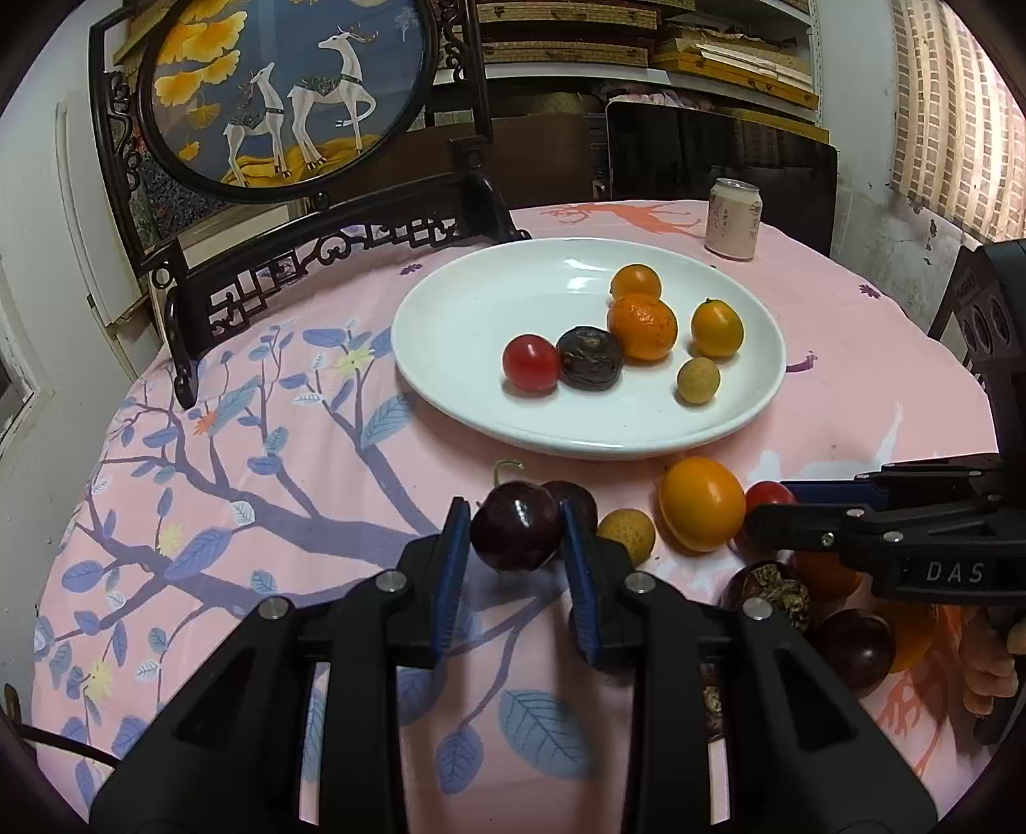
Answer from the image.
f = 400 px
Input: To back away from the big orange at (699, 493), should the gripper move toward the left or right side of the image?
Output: left
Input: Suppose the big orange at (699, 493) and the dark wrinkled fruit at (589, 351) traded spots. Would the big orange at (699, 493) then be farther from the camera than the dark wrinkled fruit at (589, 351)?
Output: yes
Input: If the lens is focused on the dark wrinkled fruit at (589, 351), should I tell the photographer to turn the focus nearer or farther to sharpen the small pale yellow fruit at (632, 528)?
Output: nearer
